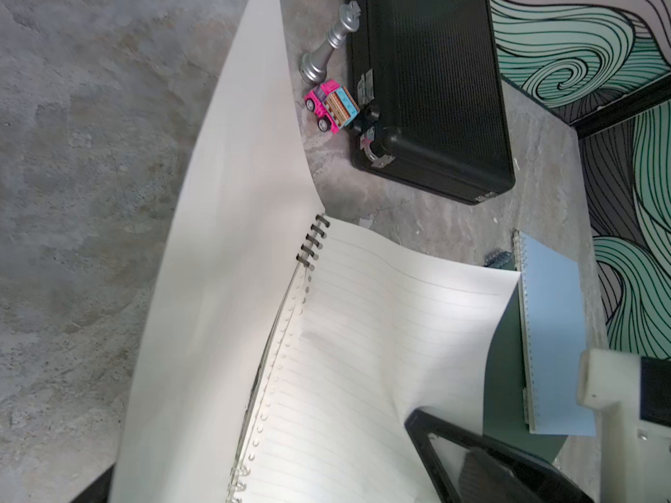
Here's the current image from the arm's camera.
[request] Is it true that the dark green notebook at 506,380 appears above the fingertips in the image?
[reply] Yes.
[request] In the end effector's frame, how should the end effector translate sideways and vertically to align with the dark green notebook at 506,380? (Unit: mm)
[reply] Go 262 millimetres right and 209 millimetres down.
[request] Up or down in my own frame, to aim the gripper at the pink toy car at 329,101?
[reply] It's up.
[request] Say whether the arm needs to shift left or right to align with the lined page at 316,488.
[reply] That's right.
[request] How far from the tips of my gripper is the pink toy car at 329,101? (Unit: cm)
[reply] Looks like 30.6 centimetres.
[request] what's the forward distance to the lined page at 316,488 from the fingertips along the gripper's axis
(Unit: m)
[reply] It's 0.091 metres.
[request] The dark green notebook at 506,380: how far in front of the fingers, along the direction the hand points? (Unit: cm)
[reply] 25.5 centimetres forward.
